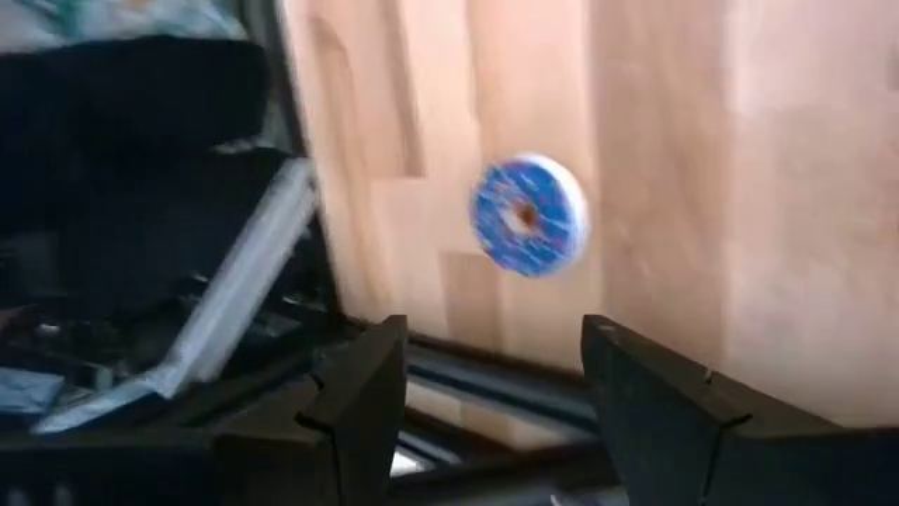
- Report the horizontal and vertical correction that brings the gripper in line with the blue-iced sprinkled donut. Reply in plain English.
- It needs 1.8 centimeters to the right and 1.0 centimeters up.
